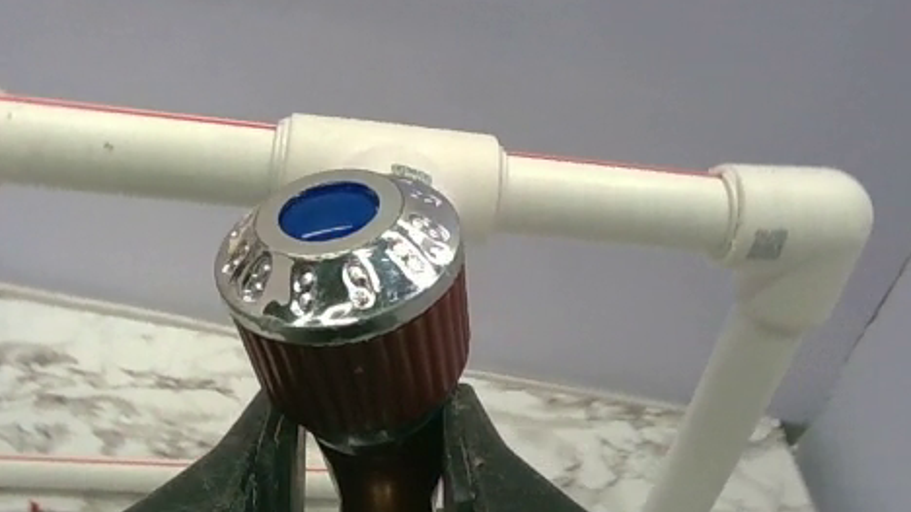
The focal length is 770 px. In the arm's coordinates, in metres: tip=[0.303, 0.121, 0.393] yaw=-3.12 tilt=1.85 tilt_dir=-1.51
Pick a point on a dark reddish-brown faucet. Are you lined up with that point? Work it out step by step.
Dark reddish-brown faucet: at (359, 349)
Spot straight below the gripper: (373, 405)
Gap right in the picture ≈ -0.004 m
Gap up in the picture ≈ -0.026 m (measured in the arm's xy plane; from this camera angle, the point appears above the landing spot)
Picture right, in the arm's axes = (cos(yaw), sin(yaw)) = (cos(-3.12), sin(-3.12)) = (-1.000, -0.022)
Picture up, in the arm's axes = (-sin(yaw), cos(yaw)) = (0.022, -1.000)
Move = gap right × picture right + gap up × picture up = -0.004 × (-1.000, -0.022) + (-0.026) × (0.022, -1.000) = (0.003, 0.026) m
Goal = tip + move = (0.303, 0.121) + (0.003, 0.026) = (0.306, 0.147) m
Distance to move = √(0.003² + 0.026²) = 0.026 m
Lined up (within 0.02 m)? 0.026 ≥ 0.02, so no
